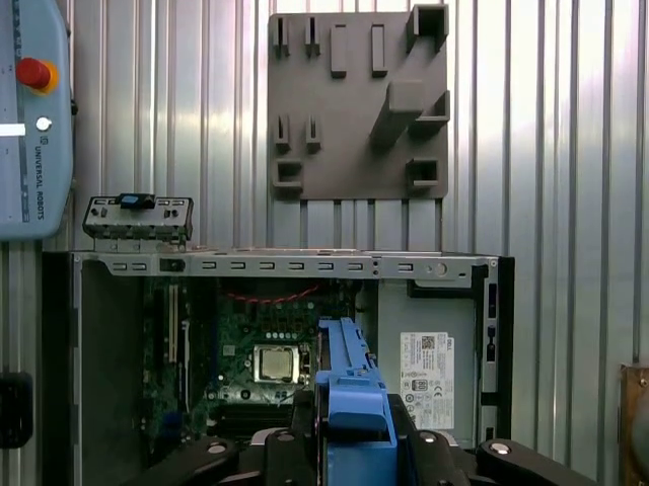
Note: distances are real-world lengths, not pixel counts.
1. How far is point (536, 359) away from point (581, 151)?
0.254 meters.
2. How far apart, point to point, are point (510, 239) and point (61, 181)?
0.511 meters.
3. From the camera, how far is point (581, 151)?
0.471 meters.
